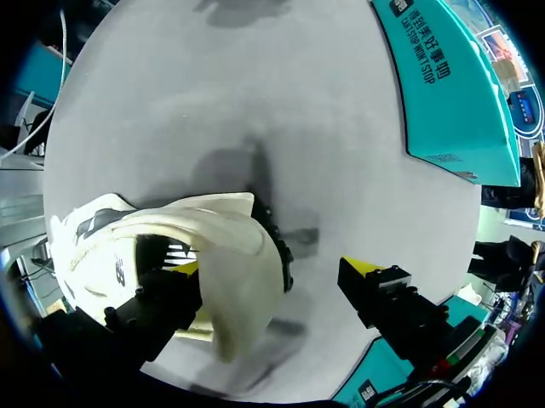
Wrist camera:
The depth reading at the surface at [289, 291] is 17.0 cm.
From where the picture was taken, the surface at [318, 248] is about 17.1 cm away.
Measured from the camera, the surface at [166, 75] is 14.0 cm away.
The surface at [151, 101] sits 14.0 cm from the camera.
